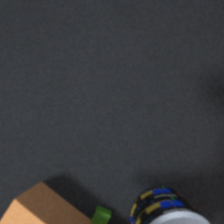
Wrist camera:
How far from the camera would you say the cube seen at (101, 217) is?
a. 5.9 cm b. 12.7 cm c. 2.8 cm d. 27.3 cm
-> d
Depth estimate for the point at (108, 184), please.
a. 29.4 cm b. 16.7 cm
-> a
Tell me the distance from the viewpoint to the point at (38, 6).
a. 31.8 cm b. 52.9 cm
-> a
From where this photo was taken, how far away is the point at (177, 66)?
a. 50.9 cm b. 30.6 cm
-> b
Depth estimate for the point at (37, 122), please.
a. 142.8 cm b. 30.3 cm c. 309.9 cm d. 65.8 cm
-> b
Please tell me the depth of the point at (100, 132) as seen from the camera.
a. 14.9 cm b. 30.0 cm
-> b
